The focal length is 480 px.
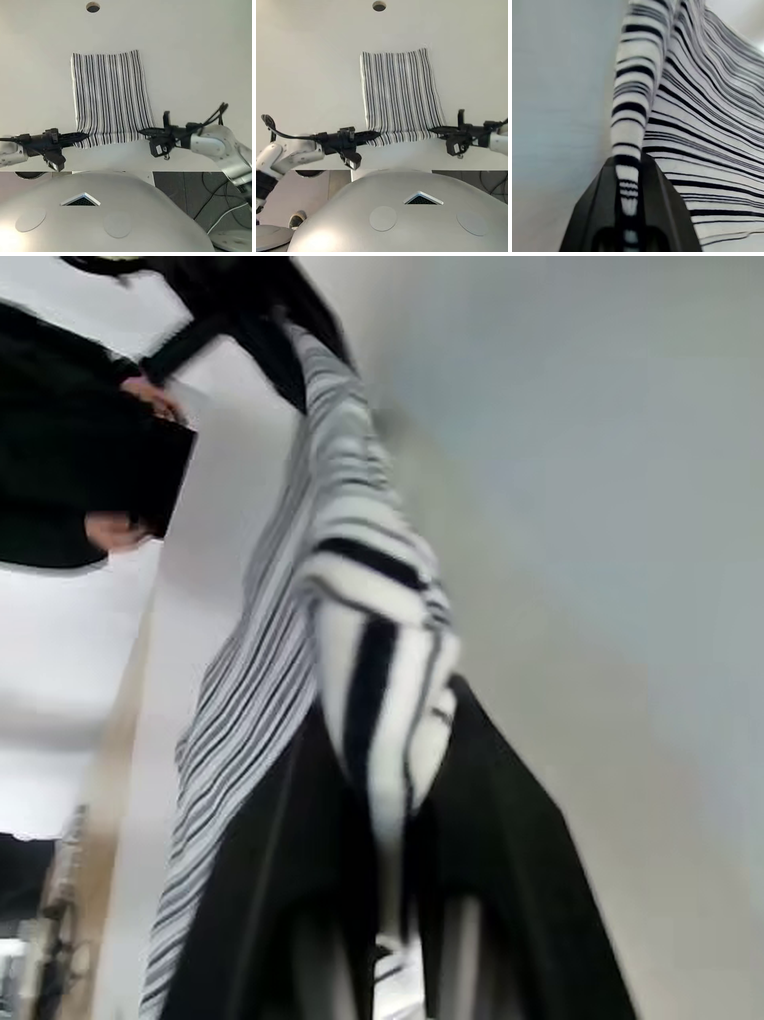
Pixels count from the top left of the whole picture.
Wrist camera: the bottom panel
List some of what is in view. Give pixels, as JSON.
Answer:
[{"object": "T-shirt", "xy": [380, 718]}]

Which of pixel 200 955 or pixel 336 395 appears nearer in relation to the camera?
pixel 200 955

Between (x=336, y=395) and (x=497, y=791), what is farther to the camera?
(x=336, y=395)

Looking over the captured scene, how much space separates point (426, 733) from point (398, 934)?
2.7 cm

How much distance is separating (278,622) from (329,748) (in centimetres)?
13.2

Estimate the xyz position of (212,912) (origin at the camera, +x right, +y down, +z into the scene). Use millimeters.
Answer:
(-19, 31, 52)

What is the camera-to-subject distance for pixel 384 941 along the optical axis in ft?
0.21

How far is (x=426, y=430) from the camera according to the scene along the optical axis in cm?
21.9

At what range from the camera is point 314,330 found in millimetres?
205

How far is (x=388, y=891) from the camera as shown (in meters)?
0.06

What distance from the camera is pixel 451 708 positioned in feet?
0.22

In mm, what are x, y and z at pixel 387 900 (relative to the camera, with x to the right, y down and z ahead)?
(1, 35, 62)

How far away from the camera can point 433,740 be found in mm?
63

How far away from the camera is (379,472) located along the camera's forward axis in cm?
11.5

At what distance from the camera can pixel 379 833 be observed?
0.200 feet

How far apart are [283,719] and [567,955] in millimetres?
134

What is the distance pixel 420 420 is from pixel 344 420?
0.332 ft
